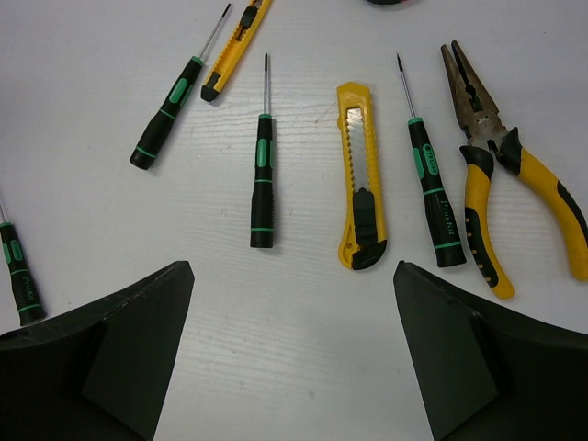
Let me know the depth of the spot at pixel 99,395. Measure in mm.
81 millimetres
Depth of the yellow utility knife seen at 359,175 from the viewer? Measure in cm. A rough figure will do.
24 centimetres
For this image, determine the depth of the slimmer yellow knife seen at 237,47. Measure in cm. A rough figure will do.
27 centimetres
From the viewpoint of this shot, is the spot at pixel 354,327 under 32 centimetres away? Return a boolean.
true
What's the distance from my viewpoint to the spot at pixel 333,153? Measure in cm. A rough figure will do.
25 centimetres
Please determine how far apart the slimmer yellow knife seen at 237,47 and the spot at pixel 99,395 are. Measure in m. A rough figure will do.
0.25 metres
